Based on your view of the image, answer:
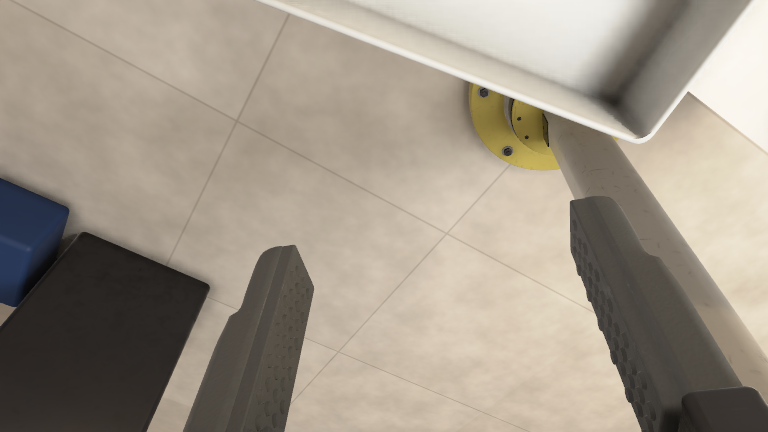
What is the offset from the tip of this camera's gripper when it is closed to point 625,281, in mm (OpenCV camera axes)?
(34, 5, -34)

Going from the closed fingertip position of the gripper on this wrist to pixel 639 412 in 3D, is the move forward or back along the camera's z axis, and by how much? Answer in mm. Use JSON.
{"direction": "back", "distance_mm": 43}

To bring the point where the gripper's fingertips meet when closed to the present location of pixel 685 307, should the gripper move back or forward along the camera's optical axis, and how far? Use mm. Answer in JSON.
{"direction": "back", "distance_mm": 43}

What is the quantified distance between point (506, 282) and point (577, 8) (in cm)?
121.7

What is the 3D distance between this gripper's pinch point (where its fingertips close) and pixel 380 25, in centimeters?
16.5

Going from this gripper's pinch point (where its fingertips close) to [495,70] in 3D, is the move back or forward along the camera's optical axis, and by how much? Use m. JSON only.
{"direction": "forward", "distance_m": 0.136}

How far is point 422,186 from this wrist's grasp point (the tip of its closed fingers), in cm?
111.4

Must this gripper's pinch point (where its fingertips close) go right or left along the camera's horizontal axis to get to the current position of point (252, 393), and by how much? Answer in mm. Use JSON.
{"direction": "left", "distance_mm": 38}

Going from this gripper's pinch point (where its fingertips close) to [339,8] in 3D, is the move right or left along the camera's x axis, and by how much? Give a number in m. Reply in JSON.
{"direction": "left", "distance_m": 0.035}

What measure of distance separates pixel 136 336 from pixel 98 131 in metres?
0.508

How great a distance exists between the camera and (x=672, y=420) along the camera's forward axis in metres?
0.077

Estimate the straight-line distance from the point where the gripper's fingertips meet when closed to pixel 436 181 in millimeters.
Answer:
1108

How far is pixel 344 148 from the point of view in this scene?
3.877 ft

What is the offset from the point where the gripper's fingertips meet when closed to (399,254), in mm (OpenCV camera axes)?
(30, 98, 1244)

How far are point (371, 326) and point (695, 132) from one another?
39.85 inches

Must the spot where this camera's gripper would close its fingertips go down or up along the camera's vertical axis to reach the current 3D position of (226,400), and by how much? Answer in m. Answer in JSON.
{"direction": "down", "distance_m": 0.027}

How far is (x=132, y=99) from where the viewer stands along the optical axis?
112.8 centimetres

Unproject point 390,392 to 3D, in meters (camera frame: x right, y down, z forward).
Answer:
(0.023, 0.625, 1.760)

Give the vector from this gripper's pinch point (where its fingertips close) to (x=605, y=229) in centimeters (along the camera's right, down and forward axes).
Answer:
(3.5, -0.5, -2.3)

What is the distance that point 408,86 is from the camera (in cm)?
108.4
